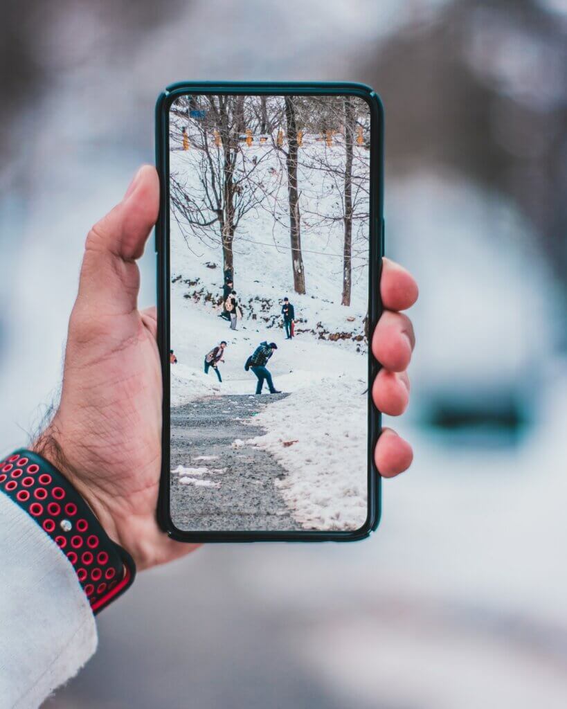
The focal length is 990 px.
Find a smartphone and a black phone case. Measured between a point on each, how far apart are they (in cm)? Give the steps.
Smartphone: pixel (269, 309), depth ≈ 35.5 cm
Black phone case: pixel (375, 294), depth ≈ 36.0 cm
Difference across the image ≈ 3.9 cm
Depth difference = 36.0 - 35.5 = 0.5 cm
Total distance = √(difference across the image² + depth difference²) = √(3.9² + 0.5²) = 3.9 cm
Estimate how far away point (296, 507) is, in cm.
36.0
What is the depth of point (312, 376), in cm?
35.9
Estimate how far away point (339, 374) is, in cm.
36.1
